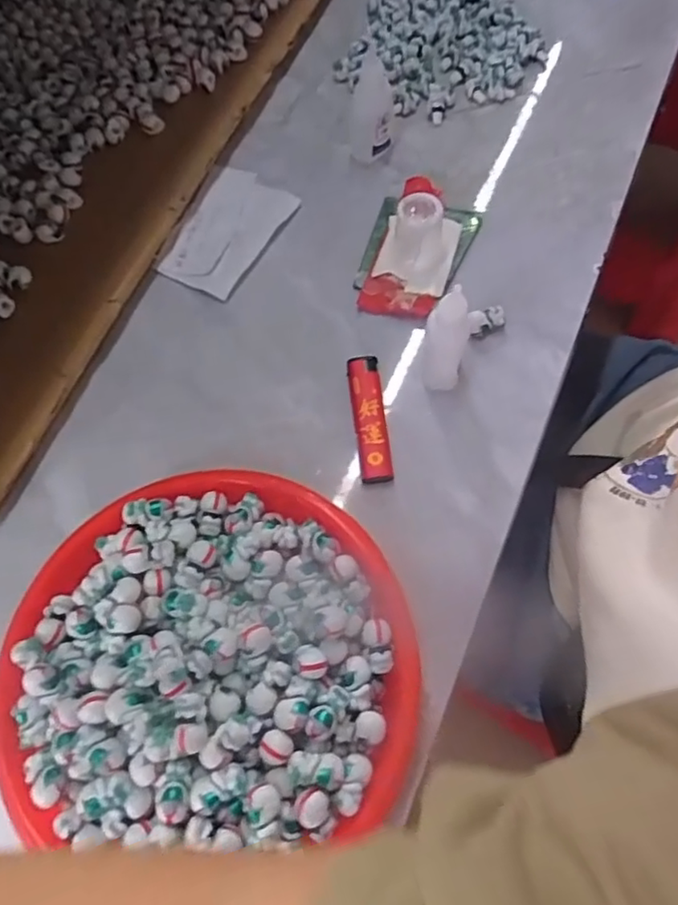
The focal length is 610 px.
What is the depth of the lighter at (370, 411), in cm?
35.7
